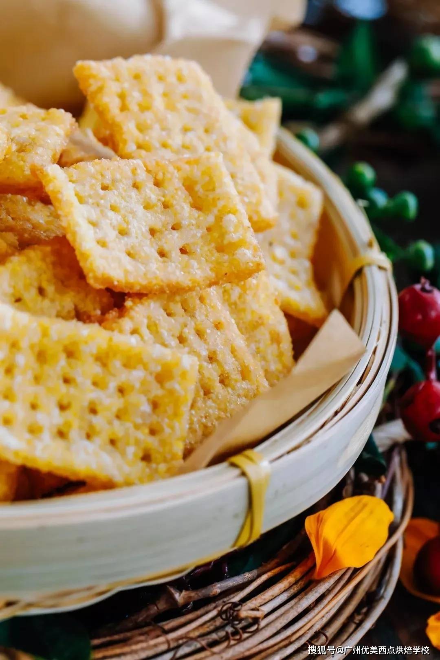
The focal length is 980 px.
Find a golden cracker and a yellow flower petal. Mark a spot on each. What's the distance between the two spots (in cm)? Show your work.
Golden cracker: pixel (155, 223), depth: about 23.5 cm
Yellow flower petal: pixel (348, 533), depth: about 23.9 cm
Gap in the image plane: about 8.9 cm
Depth gap = 23.9 - 23.5 = 0.4 cm
Total distance = sqrt(gap in the image plane^2 + depth gap^2) = sqrt(8.9^2 + 0.4^2) = 8.9 cm
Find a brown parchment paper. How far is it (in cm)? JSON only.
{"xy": [286, 392], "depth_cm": 22.4}
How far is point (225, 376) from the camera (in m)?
0.236
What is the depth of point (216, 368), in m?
0.236
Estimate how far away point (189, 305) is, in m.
0.236
